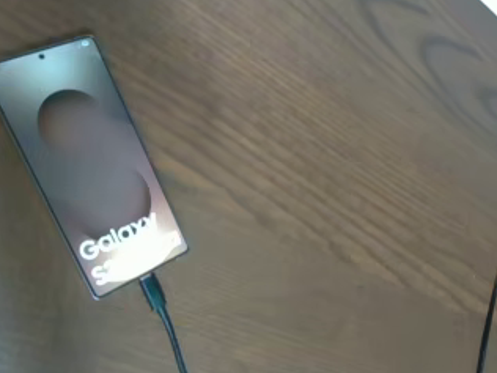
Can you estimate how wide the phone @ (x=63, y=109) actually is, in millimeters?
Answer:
roughly 76mm
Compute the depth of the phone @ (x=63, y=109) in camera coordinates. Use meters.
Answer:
Looks like 0.333m.
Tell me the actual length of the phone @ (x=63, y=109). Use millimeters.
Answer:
That's around 161mm.
